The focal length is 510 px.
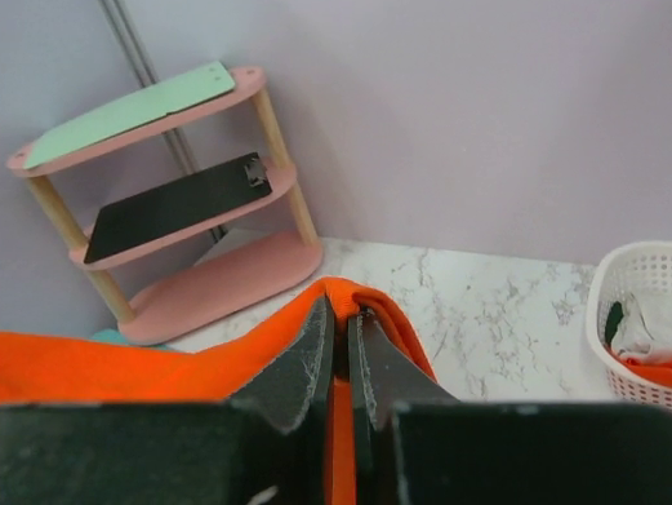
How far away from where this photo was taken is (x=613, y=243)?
0.72 metres

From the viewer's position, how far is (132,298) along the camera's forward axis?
0.98 metres

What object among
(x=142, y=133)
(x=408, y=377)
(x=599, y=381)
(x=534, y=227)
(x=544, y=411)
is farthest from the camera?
(x=534, y=227)

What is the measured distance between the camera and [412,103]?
2.452 ft

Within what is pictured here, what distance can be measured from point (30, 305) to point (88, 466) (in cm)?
97.3

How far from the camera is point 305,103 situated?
2.777ft

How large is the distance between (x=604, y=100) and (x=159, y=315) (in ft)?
2.55

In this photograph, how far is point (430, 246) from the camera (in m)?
0.90

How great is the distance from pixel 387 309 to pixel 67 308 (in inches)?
36.62

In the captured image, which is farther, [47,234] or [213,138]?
[213,138]

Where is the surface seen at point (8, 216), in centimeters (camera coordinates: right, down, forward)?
(-52.5, -5.8, 81.4)

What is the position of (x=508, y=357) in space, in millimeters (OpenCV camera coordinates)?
(230, 138, 665)

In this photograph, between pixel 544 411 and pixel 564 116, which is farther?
pixel 564 116

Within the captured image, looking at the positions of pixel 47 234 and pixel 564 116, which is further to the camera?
pixel 47 234

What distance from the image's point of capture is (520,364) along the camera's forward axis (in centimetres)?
65.1

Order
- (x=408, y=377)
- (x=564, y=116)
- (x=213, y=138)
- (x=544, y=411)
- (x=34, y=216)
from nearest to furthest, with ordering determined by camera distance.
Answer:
(x=544, y=411) < (x=408, y=377) < (x=564, y=116) < (x=34, y=216) < (x=213, y=138)

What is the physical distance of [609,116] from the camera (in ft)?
2.03

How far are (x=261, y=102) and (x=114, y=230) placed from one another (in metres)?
0.32

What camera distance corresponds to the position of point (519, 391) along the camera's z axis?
2.034ft

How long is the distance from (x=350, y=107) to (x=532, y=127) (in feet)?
0.93

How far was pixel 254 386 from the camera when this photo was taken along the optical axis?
8.6cm

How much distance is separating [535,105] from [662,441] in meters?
0.70

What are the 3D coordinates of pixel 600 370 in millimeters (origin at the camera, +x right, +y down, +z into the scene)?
(326, 144, 612)
